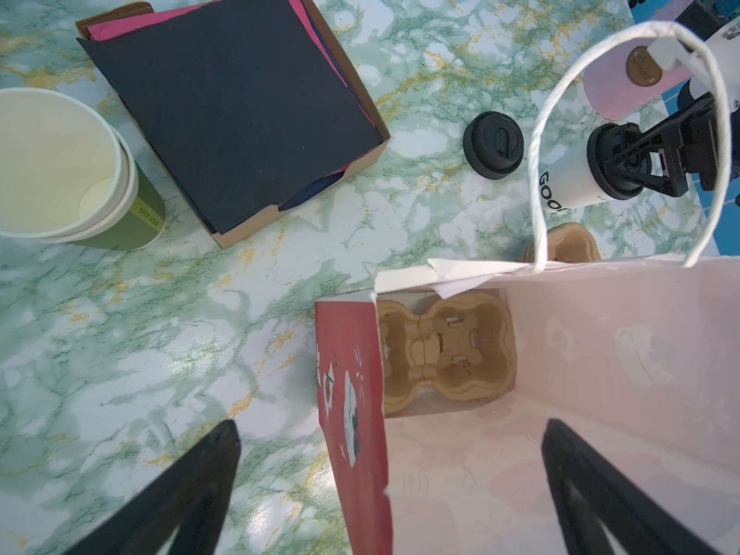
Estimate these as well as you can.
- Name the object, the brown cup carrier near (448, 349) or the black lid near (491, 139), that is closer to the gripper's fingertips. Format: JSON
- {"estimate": "brown cup carrier"}
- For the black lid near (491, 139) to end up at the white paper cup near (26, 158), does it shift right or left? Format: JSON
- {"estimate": "left"}
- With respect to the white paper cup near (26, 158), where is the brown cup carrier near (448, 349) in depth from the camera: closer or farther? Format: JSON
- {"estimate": "farther"}
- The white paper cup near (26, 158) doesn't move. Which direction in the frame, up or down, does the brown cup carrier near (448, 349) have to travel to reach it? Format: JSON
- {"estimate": "up"}
